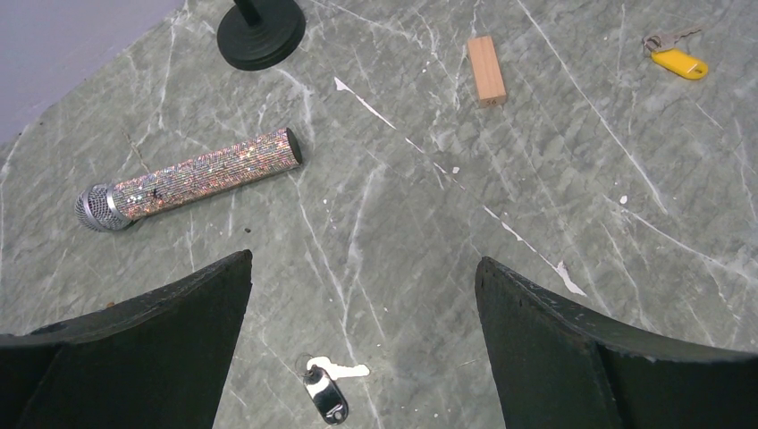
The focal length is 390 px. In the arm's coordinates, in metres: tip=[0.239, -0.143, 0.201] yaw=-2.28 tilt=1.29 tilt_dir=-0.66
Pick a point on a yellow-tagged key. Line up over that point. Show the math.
Yellow-tagged key: at (690, 67)
Going straight down, the gripper lands at: (414, 324)
Error right in the image ≈ 0.260 m
Error up in the image ≈ 0.219 m
Image right, in the arm's axes = (cos(yaw), sin(yaw)) = (cos(-2.28), sin(-2.28)) = (-0.651, -0.759)
Image up, in the arm's axes = (-sin(yaw), cos(yaw)) = (0.759, -0.651)
Move = error right × image right + error up × image up = 0.260 × (-0.651, -0.759) + 0.219 × (0.759, -0.651) = (-0.003, -0.340) m
Goal = tip + move = (0.239, -0.143) + (-0.003, -0.340) = (0.236, -0.483) m
Distance to move = √((-0.003)² + (-0.340)²) = 0.340 m
Already lined up (within 0.02 m)? 0.340 ≥ 0.02, so no
